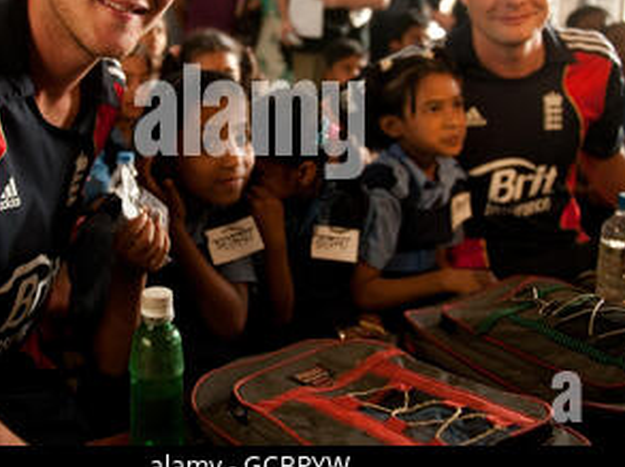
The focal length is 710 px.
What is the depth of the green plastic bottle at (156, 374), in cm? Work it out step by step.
Edge pixels: (155, 285), (158, 445)
Real size ≈ 20.2 cm
Size in pixels = √((158 - 155)² + (445 - 285)²) = 160 px
Distance from the camera = focal length × real size / size in pixels = 710 × 20.2 / 160 = 89.6 cm
